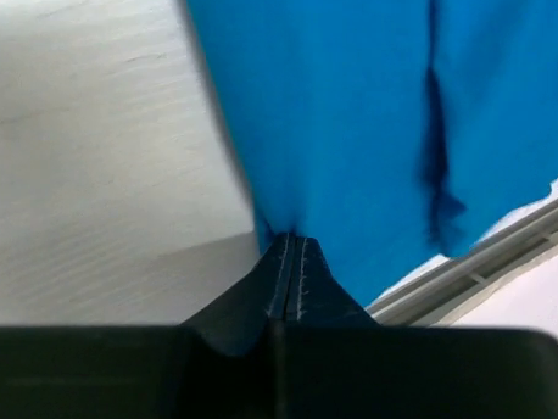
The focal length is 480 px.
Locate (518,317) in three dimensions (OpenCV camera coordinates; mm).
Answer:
(139, 63, 269)

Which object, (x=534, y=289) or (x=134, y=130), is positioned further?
(x=534, y=289)

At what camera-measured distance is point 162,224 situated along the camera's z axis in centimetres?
13.4

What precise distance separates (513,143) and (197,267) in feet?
0.43

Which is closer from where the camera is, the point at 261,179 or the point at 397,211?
the point at 261,179

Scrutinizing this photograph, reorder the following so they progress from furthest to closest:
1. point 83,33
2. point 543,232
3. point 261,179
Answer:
point 543,232
point 261,179
point 83,33

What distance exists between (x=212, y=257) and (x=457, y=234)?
9.6cm

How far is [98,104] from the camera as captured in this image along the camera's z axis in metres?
0.11

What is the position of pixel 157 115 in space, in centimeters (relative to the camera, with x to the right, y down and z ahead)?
(-3.0, -2.3, 11.9)

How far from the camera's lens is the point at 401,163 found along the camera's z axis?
163mm

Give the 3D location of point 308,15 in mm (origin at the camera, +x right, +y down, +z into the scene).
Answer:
(8, -49, 119)

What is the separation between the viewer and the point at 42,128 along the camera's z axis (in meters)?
0.11

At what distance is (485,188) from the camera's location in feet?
0.59

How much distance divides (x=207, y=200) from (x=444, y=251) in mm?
104

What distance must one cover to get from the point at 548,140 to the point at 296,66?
0.427ft

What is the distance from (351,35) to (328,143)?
3.1 cm

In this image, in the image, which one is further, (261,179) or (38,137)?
(261,179)

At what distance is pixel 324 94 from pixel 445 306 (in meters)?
0.14

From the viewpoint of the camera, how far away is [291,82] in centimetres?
12.6

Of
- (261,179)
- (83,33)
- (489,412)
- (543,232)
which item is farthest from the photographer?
(543,232)

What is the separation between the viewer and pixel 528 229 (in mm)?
238

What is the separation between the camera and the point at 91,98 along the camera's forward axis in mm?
110

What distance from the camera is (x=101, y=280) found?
13.3 centimetres
